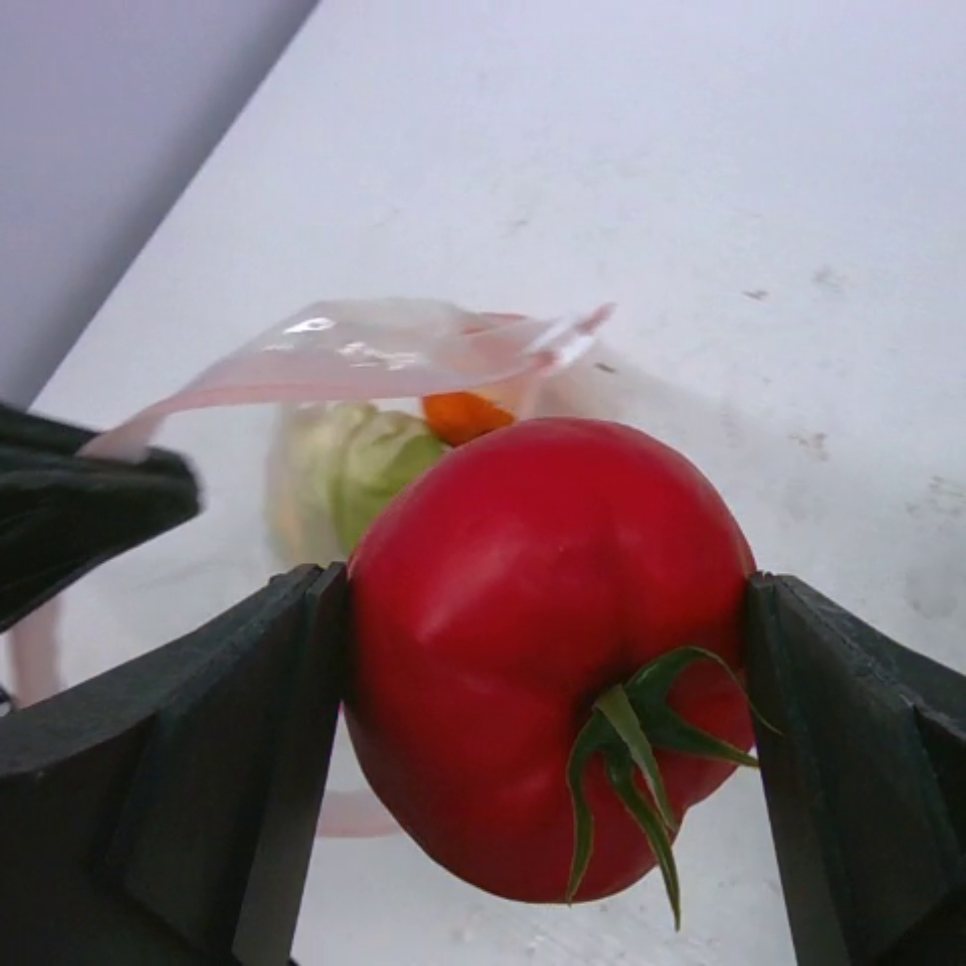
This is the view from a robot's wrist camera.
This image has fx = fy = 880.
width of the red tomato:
6.0 centimetres.
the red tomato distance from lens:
12.6 centimetres.
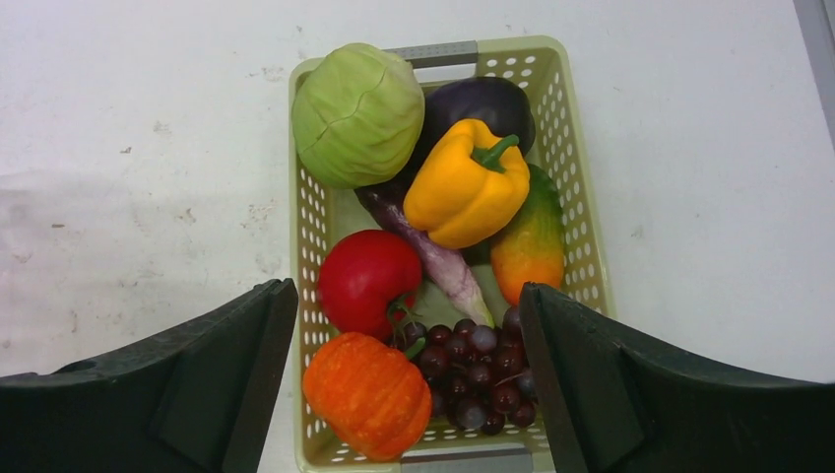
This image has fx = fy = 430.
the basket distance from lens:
33.3 centimetres.
